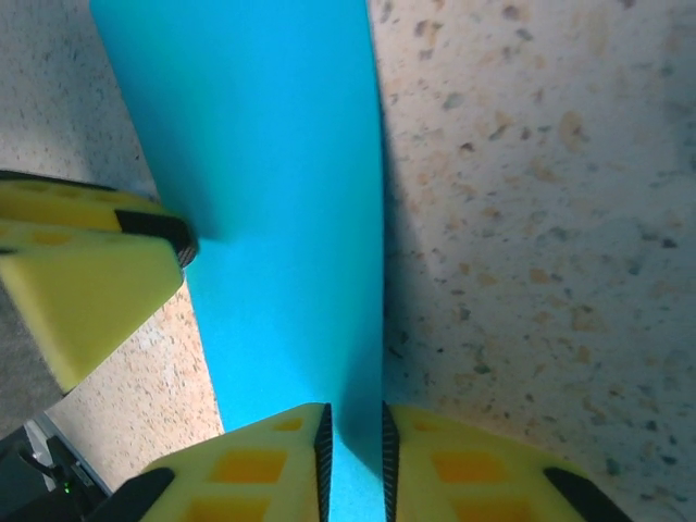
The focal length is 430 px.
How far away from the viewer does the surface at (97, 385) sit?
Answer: approximately 11.3 in
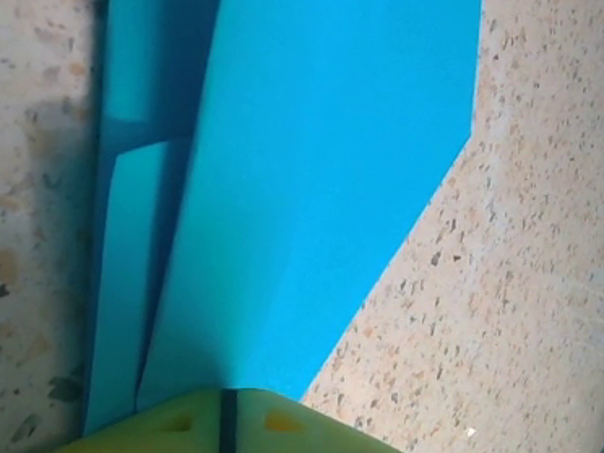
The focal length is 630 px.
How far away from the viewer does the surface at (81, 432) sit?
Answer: approximately 3.0 in
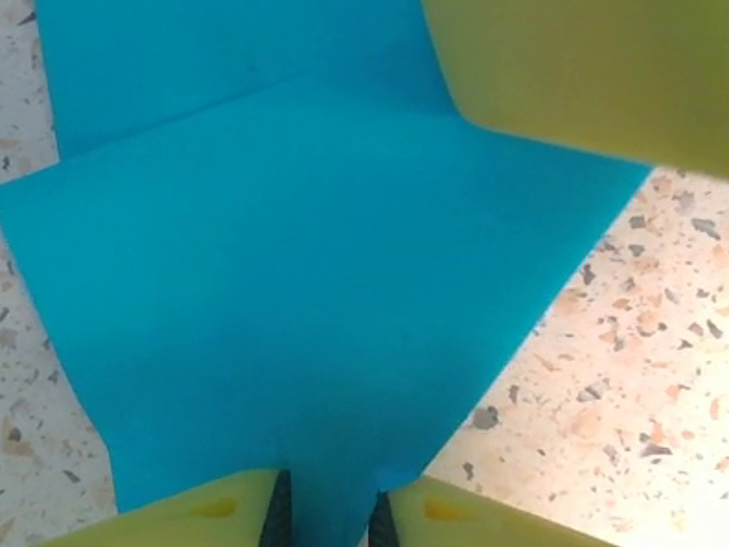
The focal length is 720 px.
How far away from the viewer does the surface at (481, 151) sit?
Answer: approximately 4.1 in
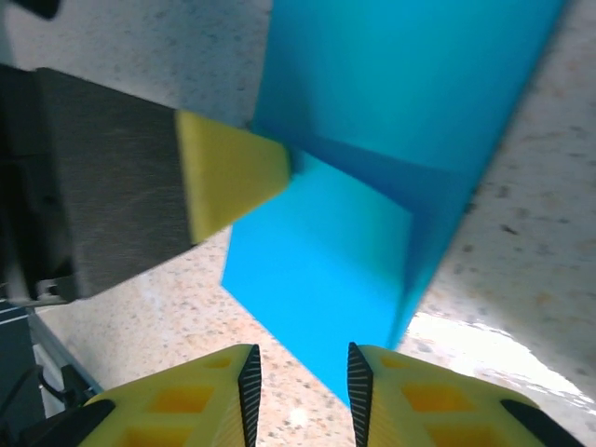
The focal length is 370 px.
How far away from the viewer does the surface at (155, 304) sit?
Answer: approximately 10.0 in
